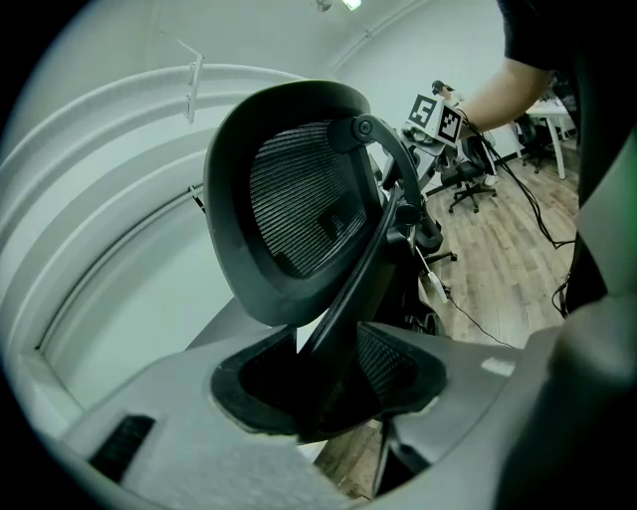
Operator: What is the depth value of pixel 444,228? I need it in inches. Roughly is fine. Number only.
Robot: 59
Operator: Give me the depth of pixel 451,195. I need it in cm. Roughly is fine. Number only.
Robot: 184
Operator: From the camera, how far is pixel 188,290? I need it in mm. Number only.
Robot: 774
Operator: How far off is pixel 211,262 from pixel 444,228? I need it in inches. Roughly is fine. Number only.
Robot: 92
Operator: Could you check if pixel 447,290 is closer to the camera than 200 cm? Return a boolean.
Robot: True
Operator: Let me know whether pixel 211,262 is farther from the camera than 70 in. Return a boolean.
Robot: False
